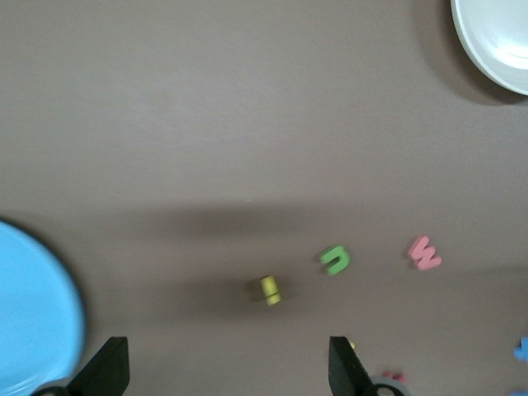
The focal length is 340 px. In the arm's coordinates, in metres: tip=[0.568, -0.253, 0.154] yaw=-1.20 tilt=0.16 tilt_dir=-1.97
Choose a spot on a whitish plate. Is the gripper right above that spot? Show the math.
Whitish plate: pixel (499, 40)
Going straight down, the gripper lands at: (219, 247)
Offset right in the picture ≈ 0.266 m
Offset up in the picture ≈ 0.185 m
Picture right, in the arm's axes = (cos(yaw), sin(yaw)) = (cos(-1.20), sin(-1.20)) = (0.362, -0.932)
Picture up, in the arm's axes = (-sin(yaw), cos(yaw)) = (0.932, 0.362)
Move = offset right × picture right + offset up × picture up = 0.266 × (0.362, -0.932) + 0.185 × (0.932, 0.362) = (0.269, -0.181) m
Target = tip + move = (0.568, -0.253) + (0.269, -0.181) = (0.837, -0.434) m
Distance to move = √(0.269² + (-0.181)²) = 0.324 m
Lined up (within 0.02 m)? 0.324 ≥ 0.02, so no
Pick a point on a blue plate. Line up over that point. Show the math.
Blue plate: pixel (10, 317)
Going straight down, the gripper lands at: (219, 247)
Offset right in the picture ≈ -0.191 m
Offset up in the picture ≈ -0.051 m
Picture right, in the arm's axes = (cos(yaw), sin(yaw)) = (cos(-1.20), sin(-1.20)) = (0.362, -0.932)
Picture up, in the arm's axes = (-sin(yaw), cos(yaw)) = (0.932, 0.362)
Move = offset right × picture right + offset up × picture up = -0.191 × (0.362, -0.932) + (-0.051) × (0.932, 0.362) = (-0.117, 0.160) m
Target = tip + move = (0.568, -0.253) + (-0.117, 0.160) = (0.451, -0.093) m
Distance to move = √((-0.117)² + 0.160²) = 0.198 m
Already lined up (within 0.02 m)? 0.198 ≥ 0.02, so no
